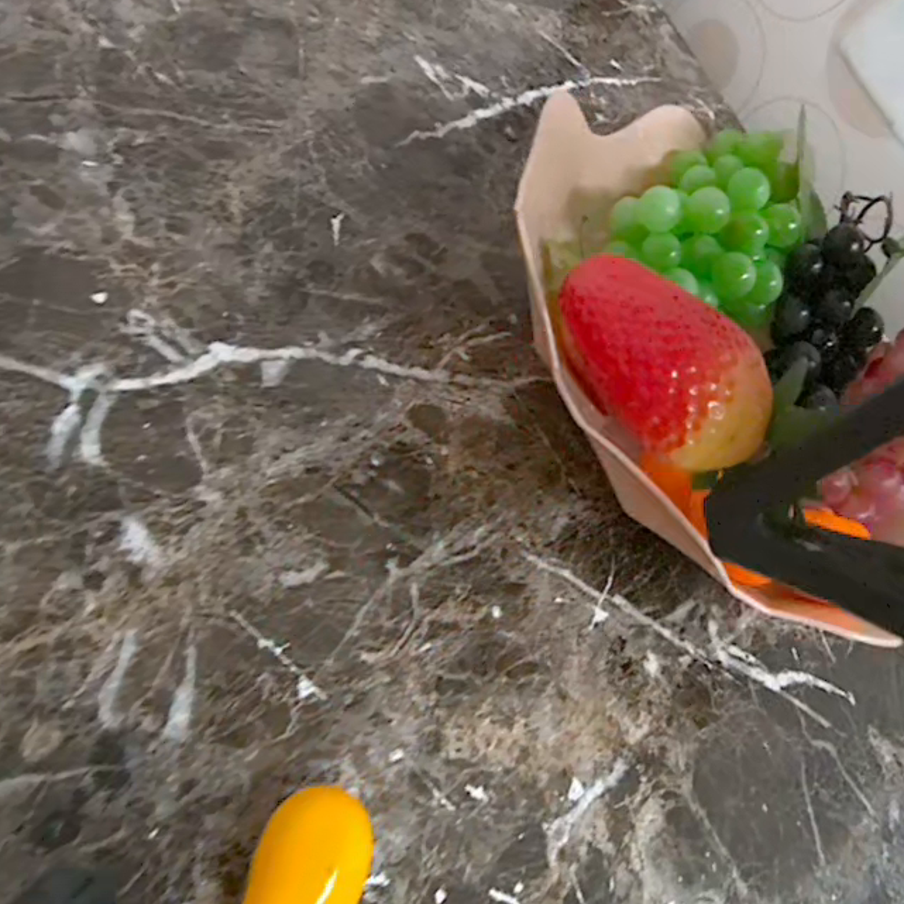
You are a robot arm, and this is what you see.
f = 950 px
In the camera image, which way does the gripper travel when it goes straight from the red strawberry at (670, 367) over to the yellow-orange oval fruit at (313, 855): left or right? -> Left
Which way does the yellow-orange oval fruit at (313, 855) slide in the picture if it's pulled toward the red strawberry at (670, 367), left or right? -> Right
